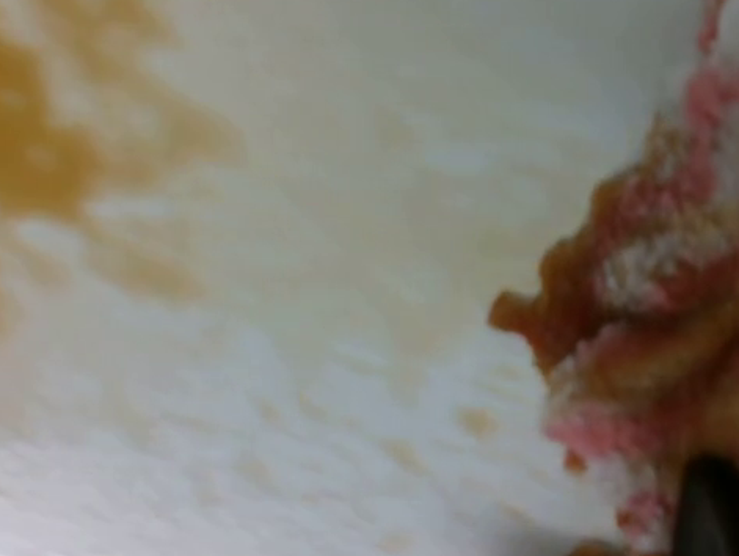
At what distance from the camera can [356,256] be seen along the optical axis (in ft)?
0.517

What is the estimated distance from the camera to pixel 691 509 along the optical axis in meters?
0.110

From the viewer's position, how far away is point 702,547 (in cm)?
10.3

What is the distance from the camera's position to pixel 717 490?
10.3 centimetres

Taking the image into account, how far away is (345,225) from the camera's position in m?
0.157

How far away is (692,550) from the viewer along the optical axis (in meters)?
0.108
